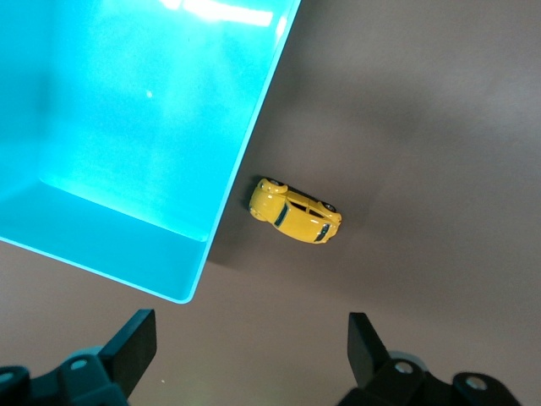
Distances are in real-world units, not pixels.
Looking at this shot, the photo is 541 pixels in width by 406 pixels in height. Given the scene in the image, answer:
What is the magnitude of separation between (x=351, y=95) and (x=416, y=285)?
0.252 meters

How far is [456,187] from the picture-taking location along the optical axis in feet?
1.174

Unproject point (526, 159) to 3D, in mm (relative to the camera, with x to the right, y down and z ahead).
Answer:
(265, -49, 340)

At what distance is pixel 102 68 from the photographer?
333mm

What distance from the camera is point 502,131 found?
330 millimetres

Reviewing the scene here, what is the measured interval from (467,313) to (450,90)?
0.290m

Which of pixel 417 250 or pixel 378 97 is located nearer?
pixel 378 97

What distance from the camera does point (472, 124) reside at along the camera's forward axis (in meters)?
0.329

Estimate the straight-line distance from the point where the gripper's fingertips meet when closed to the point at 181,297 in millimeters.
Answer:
185

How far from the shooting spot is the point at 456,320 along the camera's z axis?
43.4cm

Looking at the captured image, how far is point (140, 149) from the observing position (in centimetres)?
36.7

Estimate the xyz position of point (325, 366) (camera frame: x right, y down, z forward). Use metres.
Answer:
(0.079, 0.240, 0.488)

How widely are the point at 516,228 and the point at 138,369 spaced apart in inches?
16.31

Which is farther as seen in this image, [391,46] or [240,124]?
[240,124]

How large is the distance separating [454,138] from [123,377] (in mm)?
351

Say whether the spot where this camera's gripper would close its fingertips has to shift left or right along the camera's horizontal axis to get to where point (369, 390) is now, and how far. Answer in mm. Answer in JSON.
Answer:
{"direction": "right", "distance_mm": 37}

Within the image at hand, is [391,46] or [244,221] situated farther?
[244,221]

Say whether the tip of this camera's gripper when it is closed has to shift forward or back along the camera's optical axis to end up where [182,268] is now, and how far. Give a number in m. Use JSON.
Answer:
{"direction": "forward", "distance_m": 0.196}

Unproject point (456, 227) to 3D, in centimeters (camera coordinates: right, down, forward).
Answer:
(21.2, 2.4, 37.8)

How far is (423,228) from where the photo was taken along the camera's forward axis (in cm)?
38.2

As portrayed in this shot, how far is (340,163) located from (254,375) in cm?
36.0

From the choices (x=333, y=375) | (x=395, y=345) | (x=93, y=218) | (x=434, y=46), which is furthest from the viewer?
(x=333, y=375)

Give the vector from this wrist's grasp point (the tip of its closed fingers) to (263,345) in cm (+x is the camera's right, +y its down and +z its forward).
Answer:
(-0.4, 14.1, 31.5)

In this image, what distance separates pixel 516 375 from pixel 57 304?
2.214 ft

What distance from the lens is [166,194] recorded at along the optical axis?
1.275ft

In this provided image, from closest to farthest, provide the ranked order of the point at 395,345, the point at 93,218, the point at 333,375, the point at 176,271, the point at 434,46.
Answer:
the point at 434,46
the point at 176,271
the point at 93,218
the point at 395,345
the point at 333,375

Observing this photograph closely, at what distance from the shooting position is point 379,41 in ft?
0.999
